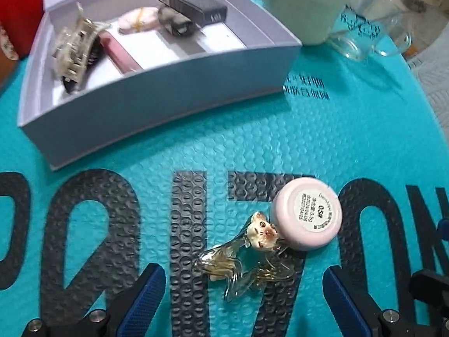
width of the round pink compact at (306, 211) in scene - 4.7cm.
